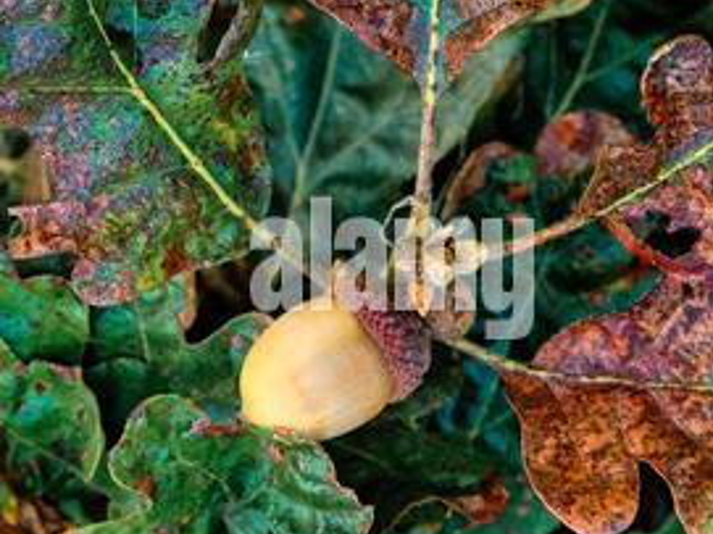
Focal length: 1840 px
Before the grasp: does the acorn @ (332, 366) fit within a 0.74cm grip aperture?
No
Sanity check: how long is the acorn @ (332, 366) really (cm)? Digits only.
2.7
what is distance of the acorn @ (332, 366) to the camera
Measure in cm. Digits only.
24.7
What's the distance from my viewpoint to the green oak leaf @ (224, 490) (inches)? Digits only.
10.4
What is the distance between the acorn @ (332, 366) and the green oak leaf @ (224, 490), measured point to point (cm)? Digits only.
3.1
